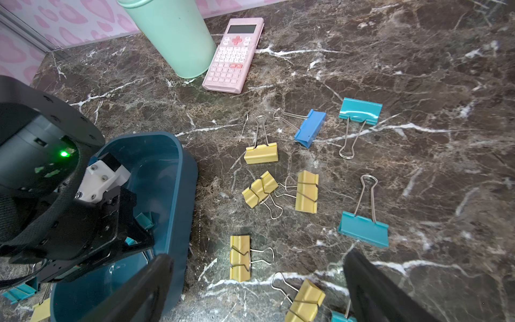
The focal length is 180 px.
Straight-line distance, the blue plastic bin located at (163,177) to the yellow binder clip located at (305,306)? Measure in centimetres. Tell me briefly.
roughly 27.9 centimetres
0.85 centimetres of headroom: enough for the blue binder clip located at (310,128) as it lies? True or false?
False.
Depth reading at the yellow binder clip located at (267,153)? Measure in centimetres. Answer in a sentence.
I'd estimate 27.3 centimetres.
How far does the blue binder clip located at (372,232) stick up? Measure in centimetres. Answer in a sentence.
I'd say 1.8 centimetres.
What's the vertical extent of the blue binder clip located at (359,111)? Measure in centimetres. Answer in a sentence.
Its top is 1.9 centimetres up.
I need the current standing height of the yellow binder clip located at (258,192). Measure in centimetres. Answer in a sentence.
It's 2.3 centimetres tall.
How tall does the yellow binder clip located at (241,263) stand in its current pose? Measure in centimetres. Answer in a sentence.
It stands 2.7 centimetres high.
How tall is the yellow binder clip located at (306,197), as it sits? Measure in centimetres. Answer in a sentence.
Its top is 2.2 centimetres up.
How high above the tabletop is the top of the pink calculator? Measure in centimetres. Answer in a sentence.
It reaches 1.8 centimetres.
